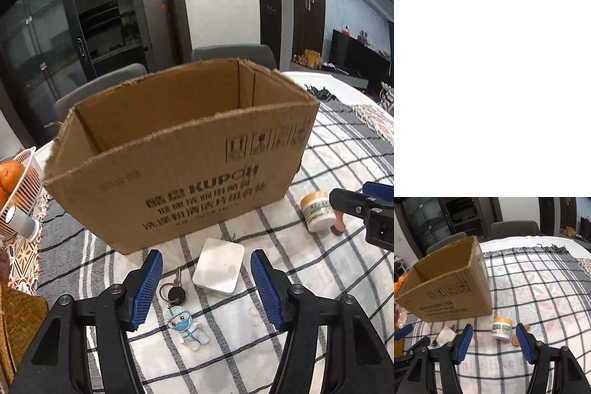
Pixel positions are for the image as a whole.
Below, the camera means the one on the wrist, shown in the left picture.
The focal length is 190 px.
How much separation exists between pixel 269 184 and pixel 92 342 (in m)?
0.29

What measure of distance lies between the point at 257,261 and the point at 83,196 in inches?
4.97

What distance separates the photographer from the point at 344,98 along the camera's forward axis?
0.43 meters

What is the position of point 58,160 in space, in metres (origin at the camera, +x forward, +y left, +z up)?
(0.127, 0.120, 0.034)

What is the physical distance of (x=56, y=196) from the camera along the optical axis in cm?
10.9

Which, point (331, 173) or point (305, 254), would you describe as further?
point (331, 173)

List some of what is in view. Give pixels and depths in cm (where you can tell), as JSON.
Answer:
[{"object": "flat white case", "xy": [219, 267], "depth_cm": 17.6}, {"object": "yellow lid", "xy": [314, 197], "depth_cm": 19.0}, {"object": "grey cylinder", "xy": [23, 224]}, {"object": "open cardboard box", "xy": [178, 169], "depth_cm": 13.1}, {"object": "woven mat", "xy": [12, 315]}]

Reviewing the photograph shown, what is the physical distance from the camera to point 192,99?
23.1 centimetres

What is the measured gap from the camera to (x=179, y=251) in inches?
8.43

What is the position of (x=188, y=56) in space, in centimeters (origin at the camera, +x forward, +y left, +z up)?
(108.5, 7.8, 103.5)

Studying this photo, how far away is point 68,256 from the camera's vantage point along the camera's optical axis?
22.5 cm

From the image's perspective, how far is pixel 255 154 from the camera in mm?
143

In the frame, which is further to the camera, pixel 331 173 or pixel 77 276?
pixel 331 173

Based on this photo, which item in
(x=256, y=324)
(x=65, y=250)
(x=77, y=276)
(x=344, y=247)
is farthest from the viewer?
(x=65, y=250)

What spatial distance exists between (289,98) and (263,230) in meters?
0.15

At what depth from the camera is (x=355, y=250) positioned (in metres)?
0.17

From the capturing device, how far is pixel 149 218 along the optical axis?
169 mm

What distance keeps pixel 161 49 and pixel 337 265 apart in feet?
5.50
